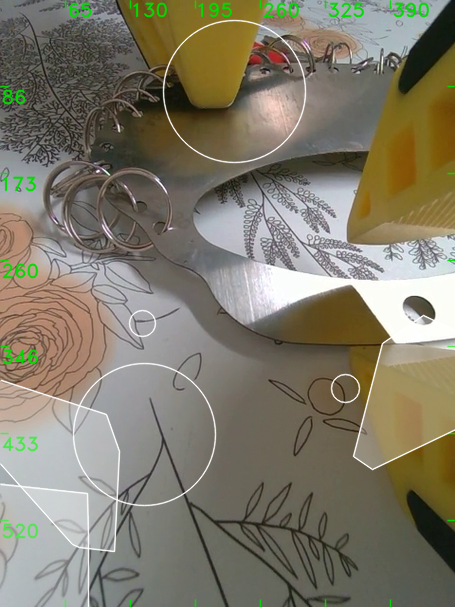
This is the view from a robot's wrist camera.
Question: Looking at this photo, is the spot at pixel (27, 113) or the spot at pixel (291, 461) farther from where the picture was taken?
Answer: the spot at pixel (27, 113)

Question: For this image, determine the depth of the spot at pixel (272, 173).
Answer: about 137 mm

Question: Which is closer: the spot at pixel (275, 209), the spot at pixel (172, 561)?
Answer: the spot at pixel (172, 561)

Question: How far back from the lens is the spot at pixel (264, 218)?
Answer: about 123 mm

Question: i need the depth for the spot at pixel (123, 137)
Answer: about 139 mm

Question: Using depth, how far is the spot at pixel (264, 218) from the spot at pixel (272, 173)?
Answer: about 25 mm

